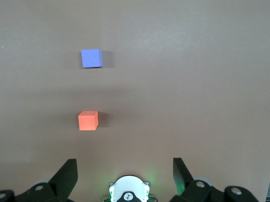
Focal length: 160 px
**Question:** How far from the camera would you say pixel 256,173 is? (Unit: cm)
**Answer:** 76.2 centimetres

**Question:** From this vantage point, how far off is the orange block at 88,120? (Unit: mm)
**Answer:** 625 millimetres

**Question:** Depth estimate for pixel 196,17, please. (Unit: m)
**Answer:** 0.589 metres

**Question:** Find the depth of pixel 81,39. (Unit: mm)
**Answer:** 604 millimetres

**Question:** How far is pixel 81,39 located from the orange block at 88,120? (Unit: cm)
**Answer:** 30.6 centimetres

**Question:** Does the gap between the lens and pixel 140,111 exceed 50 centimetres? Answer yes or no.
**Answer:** yes

